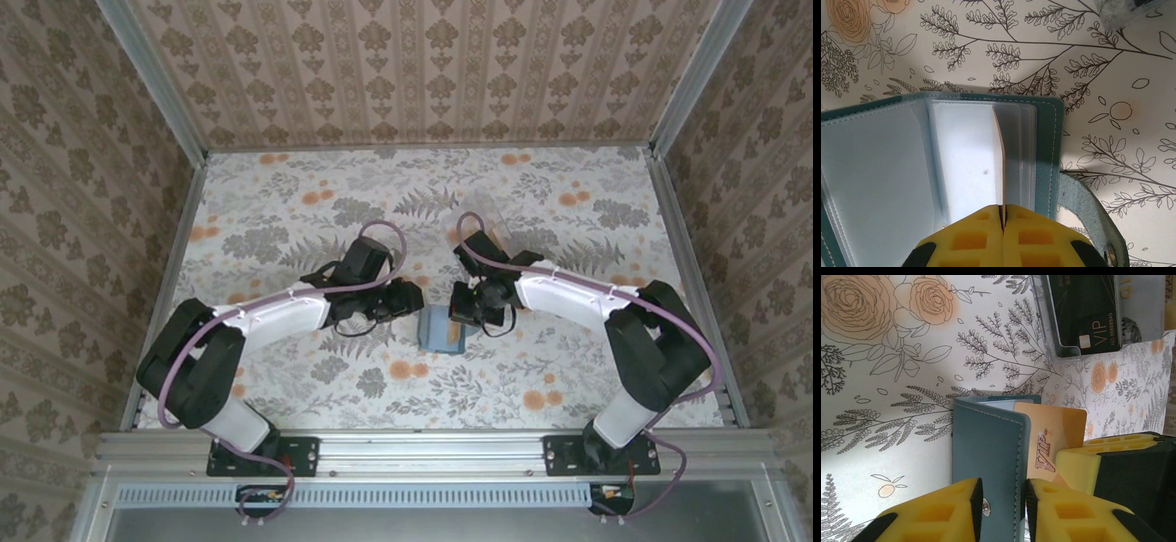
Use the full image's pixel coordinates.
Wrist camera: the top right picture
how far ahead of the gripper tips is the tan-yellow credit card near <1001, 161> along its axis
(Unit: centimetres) 3.5
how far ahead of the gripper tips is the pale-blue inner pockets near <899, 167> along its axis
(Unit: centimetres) 3.2
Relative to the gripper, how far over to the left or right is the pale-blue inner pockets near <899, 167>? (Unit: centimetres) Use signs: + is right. -5.7
